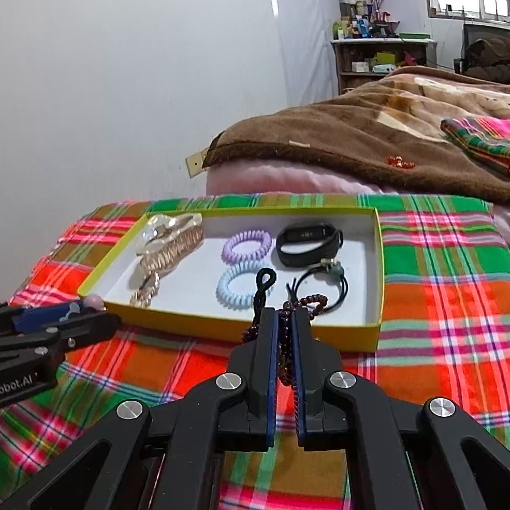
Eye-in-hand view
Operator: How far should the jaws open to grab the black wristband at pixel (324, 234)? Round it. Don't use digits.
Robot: Seven centimetres
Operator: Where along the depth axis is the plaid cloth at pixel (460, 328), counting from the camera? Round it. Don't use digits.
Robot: Twenty-one centimetres
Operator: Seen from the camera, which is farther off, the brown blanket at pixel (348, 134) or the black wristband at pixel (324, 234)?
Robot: The brown blanket
